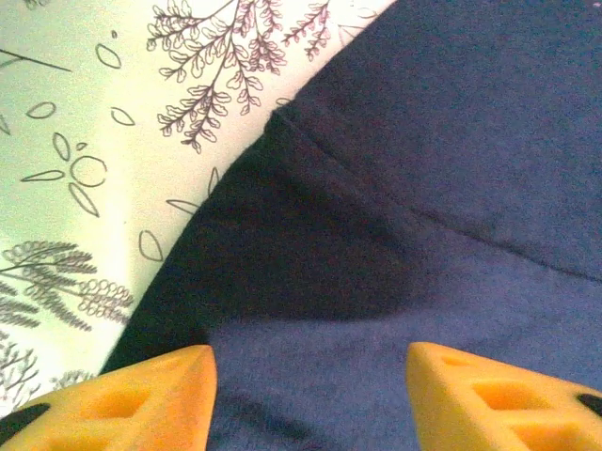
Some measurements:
- Next, the distance between the spot at <465, 380> and the spot at <588, 233>.
A: 0.182 metres B: 0.029 metres C: 0.099 metres D: 0.053 metres
- C
- depth check: the spot at <127, 104> vs the spot at <465, 380>, which is farther
A: the spot at <465, 380> B: the spot at <127, 104>
- B
- Please determine how far apart the spot at <134, 335> and the spot at <75, 209> are.
A: 0.062 metres B: 0.036 metres
- B
- Which is the more faraway one, the spot at <588, 233> or the spot at <134, 335>?
A: the spot at <134, 335> B: the spot at <588, 233>
- B
- What's the distance from my viewpoint to the spot at <73, 242>?
A: 0.092 metres B: 0.442 metres C: 0.202 metres
- A
